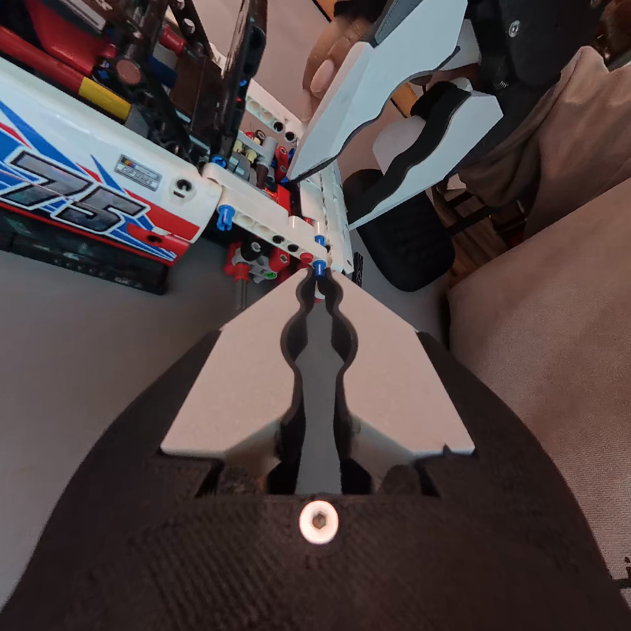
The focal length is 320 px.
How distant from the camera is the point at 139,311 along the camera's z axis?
0.423ft

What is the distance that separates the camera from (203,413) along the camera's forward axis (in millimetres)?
73

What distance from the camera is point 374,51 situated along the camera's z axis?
0.412 feet

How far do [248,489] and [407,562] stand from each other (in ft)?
0.091

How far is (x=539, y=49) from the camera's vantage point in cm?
14.1

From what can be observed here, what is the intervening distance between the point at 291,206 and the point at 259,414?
0.115 metres

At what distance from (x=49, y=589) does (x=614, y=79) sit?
0.442 m

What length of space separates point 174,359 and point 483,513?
0.115 meters

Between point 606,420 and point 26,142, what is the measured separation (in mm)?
309

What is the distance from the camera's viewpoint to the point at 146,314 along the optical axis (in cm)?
13.0

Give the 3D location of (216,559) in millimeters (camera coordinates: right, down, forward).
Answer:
(-14, 35, 48)

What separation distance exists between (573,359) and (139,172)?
0.924ft

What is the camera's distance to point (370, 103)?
0.139 metres

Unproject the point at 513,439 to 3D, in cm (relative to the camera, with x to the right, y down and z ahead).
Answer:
(4.1, 2.5, 6.7)

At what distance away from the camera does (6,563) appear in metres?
0.086

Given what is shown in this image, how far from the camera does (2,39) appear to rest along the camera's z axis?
0.267 feet

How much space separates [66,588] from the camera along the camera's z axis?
0.160 feet

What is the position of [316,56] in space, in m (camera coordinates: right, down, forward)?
(0.000, -0.132, 0.158)
